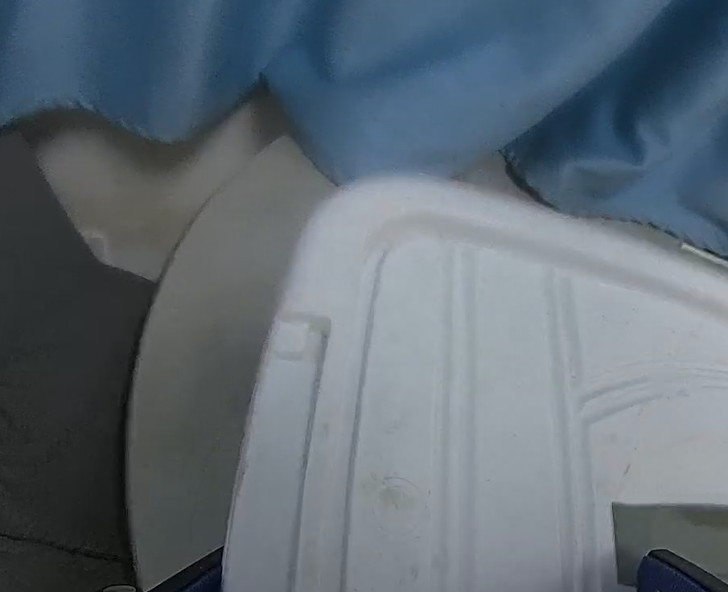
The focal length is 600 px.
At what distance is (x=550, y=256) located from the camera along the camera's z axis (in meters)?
0.189

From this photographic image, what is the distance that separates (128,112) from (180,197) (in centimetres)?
21.8

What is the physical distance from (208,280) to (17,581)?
395 mm

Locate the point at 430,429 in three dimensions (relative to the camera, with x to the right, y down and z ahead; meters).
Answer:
(0.016, 0.033, 0.144)

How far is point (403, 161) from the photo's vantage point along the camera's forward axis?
2.039ft

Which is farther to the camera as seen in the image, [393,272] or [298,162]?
[298,162]

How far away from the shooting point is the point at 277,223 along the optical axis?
0.560m

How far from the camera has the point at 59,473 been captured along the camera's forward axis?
0.631 metres

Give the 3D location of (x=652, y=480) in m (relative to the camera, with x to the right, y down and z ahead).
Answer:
(0.080, 0.049, 0.148)

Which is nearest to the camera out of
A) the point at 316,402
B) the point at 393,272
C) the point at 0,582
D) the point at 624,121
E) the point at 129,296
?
the point at 316,402

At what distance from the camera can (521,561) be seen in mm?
128

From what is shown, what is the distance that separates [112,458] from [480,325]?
2.053 ft

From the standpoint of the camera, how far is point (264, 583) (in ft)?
0.356

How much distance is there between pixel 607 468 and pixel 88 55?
2.320 ft

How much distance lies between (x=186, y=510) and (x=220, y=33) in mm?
511

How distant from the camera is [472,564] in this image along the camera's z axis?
0.410ft

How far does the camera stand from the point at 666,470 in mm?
151

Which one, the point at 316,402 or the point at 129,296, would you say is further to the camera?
the point at 129,296

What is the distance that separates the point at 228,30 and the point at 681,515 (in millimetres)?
656

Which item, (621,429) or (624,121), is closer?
(621,429)

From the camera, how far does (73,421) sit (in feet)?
2.238

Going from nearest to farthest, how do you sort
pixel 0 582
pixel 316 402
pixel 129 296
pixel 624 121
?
pixel 316 402 < pixel 0 582 < pixel 624 121 < pixel 129 296

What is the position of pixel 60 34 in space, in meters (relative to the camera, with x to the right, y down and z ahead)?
(-0.352, -0.313, 0.585)
